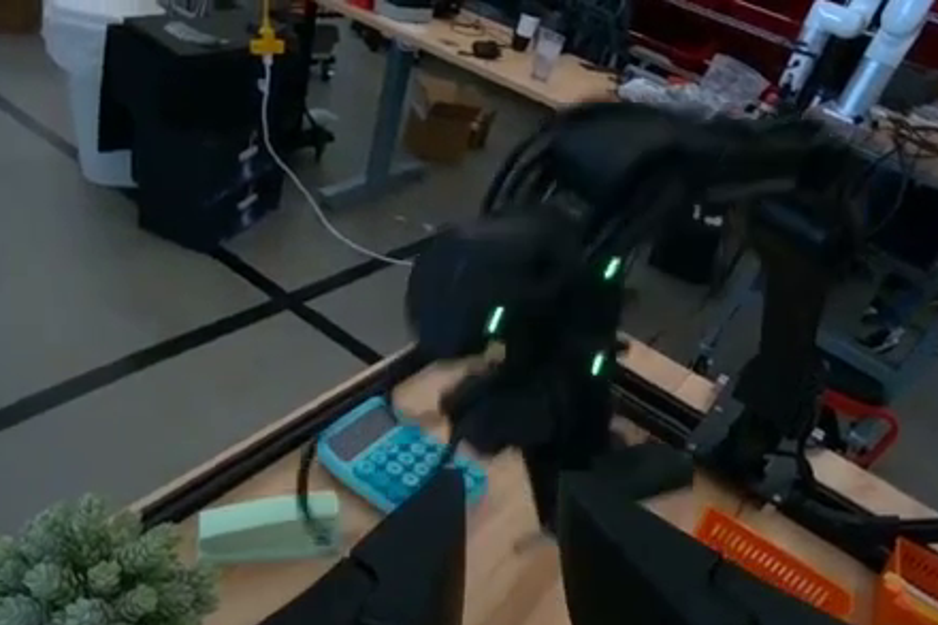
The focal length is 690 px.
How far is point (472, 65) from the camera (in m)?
2.38
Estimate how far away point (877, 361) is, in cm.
232.3
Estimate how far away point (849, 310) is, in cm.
262.4
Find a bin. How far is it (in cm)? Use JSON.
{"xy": [73, 30], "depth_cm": 224.6}
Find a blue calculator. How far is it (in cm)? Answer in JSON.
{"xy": [380, 455], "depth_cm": 67.3}
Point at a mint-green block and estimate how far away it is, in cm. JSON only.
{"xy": [252, 532], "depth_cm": 55.4}
